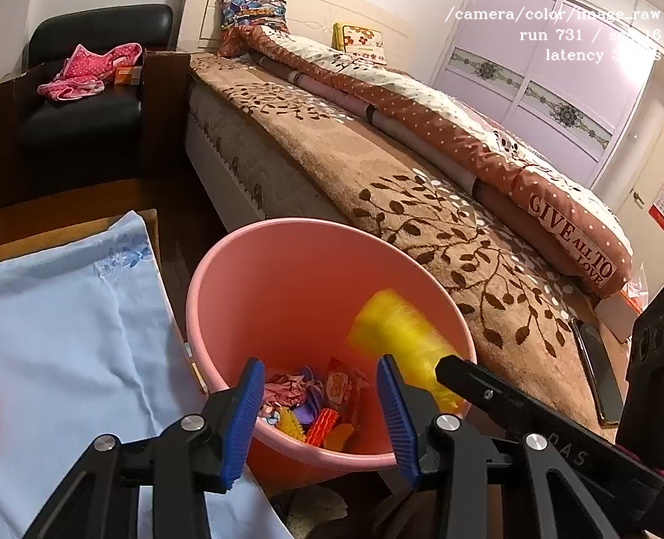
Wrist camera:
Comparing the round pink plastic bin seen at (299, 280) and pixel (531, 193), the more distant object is pixel (531, 193).
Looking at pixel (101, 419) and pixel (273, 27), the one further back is pixel (273, 27).
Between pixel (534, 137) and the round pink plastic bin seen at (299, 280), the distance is 259 cm.
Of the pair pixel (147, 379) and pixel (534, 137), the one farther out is pixel (534, 137).
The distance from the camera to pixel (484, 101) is 221 cm.
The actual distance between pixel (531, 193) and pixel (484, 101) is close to 249 cm.
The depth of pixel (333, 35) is 161 cm.
